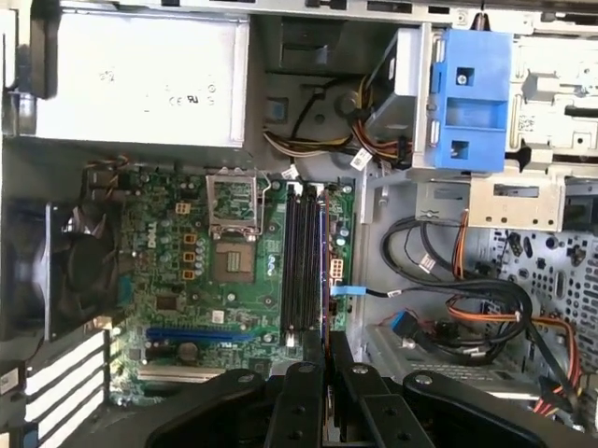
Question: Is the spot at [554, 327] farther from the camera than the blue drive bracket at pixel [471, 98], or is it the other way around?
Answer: The spot at [554, 327]

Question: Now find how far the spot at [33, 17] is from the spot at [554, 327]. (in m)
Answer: Around 0.416 m

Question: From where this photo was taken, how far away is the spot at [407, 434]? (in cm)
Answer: Around 7.9 cm

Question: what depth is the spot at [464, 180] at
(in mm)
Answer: Around 284 mm

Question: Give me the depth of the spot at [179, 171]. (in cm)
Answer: Around 37.5 cm

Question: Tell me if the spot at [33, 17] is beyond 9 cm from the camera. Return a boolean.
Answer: True

